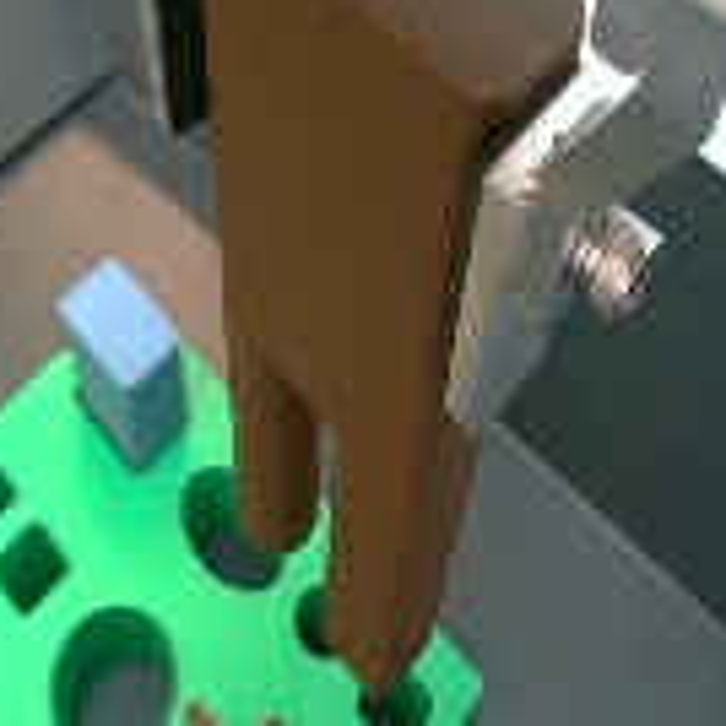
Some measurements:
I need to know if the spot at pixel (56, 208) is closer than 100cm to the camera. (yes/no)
yes

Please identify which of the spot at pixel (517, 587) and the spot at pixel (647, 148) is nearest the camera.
spot at pixel (647, 148)

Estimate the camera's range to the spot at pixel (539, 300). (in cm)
12

